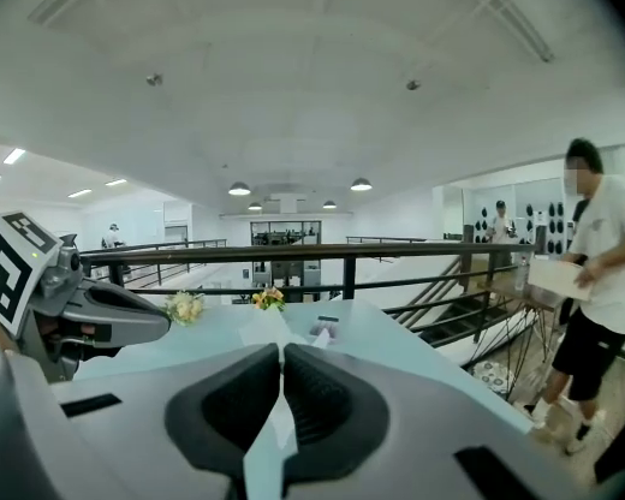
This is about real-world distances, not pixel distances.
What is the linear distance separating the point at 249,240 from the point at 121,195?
461.2 centimetres

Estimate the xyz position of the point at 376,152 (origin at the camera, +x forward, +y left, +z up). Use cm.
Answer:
(437.6, -171.2, 252.9)

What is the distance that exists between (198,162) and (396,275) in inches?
200.90

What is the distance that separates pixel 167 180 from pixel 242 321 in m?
4.31

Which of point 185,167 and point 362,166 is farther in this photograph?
point 362,166

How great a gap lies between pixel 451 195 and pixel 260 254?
476.0cm

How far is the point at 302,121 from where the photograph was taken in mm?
3229

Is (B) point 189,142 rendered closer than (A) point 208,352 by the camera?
No

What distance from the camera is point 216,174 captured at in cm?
473.5

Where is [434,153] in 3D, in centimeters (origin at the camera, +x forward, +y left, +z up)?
(303.6, -240.2, 186.2)

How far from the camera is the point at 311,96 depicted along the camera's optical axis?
2.59m

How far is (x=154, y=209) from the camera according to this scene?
13.846ft

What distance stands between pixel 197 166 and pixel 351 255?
4.88 metres

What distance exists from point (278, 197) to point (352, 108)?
3.99m

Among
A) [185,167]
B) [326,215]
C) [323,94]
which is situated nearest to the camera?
[323,94]

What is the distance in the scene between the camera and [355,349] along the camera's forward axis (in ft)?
1.55

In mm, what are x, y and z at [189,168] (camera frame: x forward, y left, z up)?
(3673, 2986, 2068)

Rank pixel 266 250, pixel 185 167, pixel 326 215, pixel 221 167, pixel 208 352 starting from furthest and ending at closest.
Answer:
pixel 326 215, pixel 221 167, pixel 185 167, pixel 266 250, pixel 208 352

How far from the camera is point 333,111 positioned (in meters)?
2.97

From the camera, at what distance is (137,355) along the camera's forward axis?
0.31m

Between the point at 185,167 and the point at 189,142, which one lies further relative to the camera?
the point at 185,167

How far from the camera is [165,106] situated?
6.636 feet

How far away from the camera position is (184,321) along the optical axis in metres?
0.52
